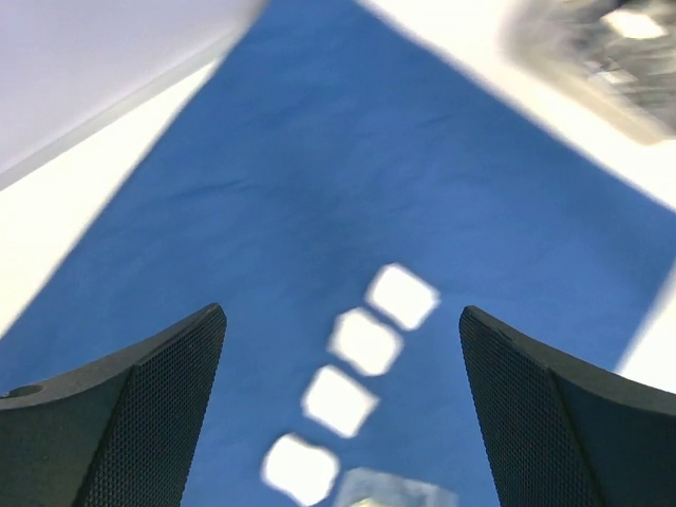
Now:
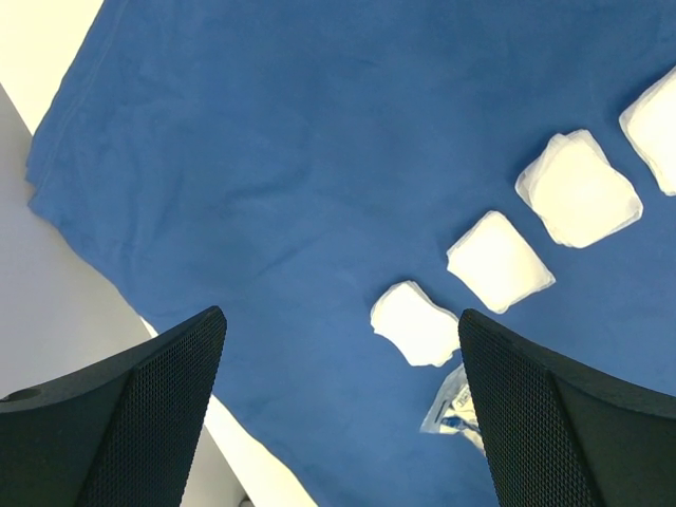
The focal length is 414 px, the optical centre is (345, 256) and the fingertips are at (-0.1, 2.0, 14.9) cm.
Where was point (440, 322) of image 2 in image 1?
[315, 458]
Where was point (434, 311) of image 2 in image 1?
[309, 450]
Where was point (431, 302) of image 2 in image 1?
[307, 443]
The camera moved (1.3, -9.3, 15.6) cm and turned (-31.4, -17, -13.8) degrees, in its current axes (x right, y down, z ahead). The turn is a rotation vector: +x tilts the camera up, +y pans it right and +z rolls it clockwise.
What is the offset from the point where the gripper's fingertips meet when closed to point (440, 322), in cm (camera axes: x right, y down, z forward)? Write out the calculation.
In image 1: (315, 458)
Lens distortion: small
Corrected for the turn = (315, 458) rotated by (31.4, 17, 13.8) degrees = (421, 221)
Parallax in y = 221 − 322 = -101 px
Pixels from centre = 221 − 256 = -35 px
Depth = (focal length × move down − pixels from centre × move ahead) ÷ parallax = (414 × (-9.3) − (-35) × 15.6) ÷ (-101) = (-3850.2 − (-546)) ÷ (-101) = -3304.2 ÷ (-101) = 32.7 cm
Right of the camera = (x − centre x) × depth ÷ focal length = (440 − 345) × 32.7 ÷ 414 = 7.5 cm
Down from the camera = (y − centre y) × depth ÷ focal length = (322 − 256) × 32.7 ÷ 414 = 5.2 cm
From the fingertips = (right, down, depth) − fingertips = (7.5, 5.2, 32.7) − (-0.1, 2.0, 14.9) = (7.6, 3.2, 17.8) cm
Between the fingers? no
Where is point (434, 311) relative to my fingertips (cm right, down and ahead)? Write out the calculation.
In image 1: (309, 450)
Lens distortion: small
Corrected for the turn = (309, 450) rotated by (31.4, 17, 13.8) degrees = (417, 213)
Parallax in y = 213 − 311 = -98 px
Pixels from centre = 213 − 256 = -43 px
Depth = (focal length × move down − pixels from centre × move ahead) ÷ parallax = (414 × (-9.3) − (-43) × 15.6) ÷ (-98) = (-3850.2 − (-670.8)) ÷ (-98) = -3179.4 ÷ (-98) = 32.4 cm
Right of the camera = (x − centre x) × depth ÷ focal length = (434 − 345) × 32.4 ÷ 414 = 7.0 cm
Down from the camera = (y − centre y) × depth ÷ focal length = (311 − 256) × 32.4 ÷ 414 = 4.3 cm
From the fingertips = (right, down, depth) − fingertips = (7.0, 4.3, 32.4) − (-0.1, 2.0, 14.9) = (7.1, 2.3, 17.5) cm
Between the fingers? no
